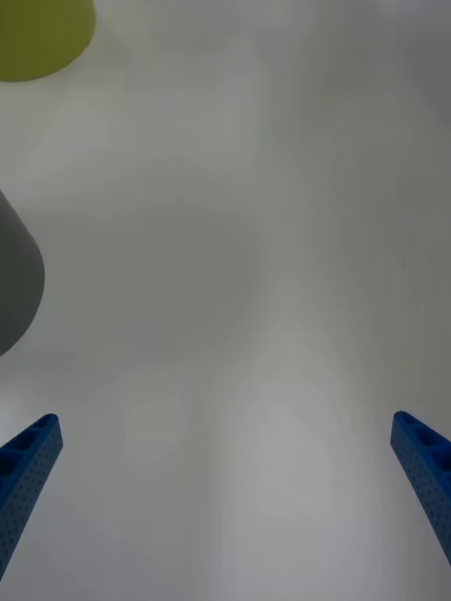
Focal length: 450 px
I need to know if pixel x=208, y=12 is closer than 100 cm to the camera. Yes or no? yes
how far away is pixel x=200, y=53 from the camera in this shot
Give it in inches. 18.9 in
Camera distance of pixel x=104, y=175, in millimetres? 436 mm
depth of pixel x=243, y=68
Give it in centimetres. 47.1 cm
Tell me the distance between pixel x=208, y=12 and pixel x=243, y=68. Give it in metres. 0.090 m
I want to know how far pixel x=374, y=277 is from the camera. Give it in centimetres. 39.2 cm
